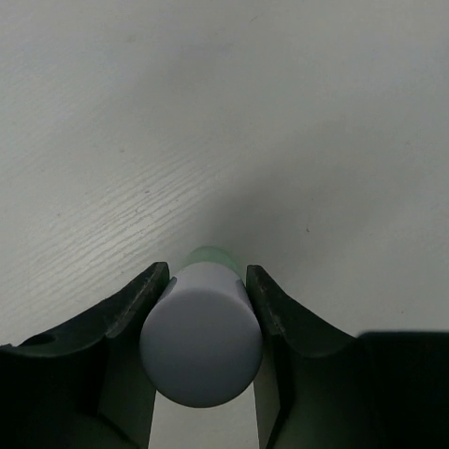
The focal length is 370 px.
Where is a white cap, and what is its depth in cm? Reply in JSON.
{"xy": [201, 341], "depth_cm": 9.0}
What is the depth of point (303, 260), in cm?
20.1
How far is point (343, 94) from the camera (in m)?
0.199
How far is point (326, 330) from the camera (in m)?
0.081
